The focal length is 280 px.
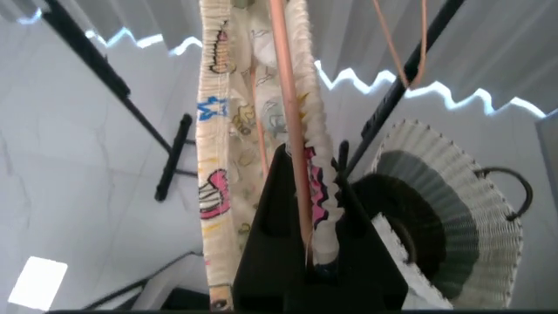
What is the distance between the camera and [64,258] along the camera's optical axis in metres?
1.056

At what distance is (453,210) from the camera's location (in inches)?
34.52

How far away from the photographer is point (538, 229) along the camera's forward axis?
3.612ft

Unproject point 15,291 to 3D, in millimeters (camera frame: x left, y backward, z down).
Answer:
(935, -1011, 485)

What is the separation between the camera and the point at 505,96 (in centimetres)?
127.5

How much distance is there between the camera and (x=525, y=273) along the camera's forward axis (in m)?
1.063

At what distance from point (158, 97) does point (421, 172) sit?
1.136m

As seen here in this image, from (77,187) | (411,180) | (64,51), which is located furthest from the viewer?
(64,51)

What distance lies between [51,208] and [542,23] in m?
1.920

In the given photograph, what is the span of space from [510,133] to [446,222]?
2.223 feet

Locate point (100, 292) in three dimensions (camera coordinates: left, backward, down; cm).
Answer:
(63.3, -101.5, 49.1)

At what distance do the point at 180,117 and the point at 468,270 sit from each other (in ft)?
3.912

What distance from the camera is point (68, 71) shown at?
4.449 ft

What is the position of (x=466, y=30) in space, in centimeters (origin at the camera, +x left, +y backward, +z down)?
(-69.3, -102.8, -45.9)

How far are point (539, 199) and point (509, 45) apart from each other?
2.074ft

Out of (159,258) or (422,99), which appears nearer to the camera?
(159,258)

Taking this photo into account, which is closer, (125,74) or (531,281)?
(531,281)

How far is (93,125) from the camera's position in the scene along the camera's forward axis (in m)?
1.256

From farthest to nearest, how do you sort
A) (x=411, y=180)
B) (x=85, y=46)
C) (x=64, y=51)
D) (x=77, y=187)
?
1. (x=64, y=51)
2. (x=77, y=187)
3. (x=411, y=180)
4. (x=85, y=46)

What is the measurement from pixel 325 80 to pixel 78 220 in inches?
47.33

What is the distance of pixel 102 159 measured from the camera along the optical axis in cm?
120.0

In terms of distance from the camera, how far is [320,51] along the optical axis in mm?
1254

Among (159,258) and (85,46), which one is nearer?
(85,46)
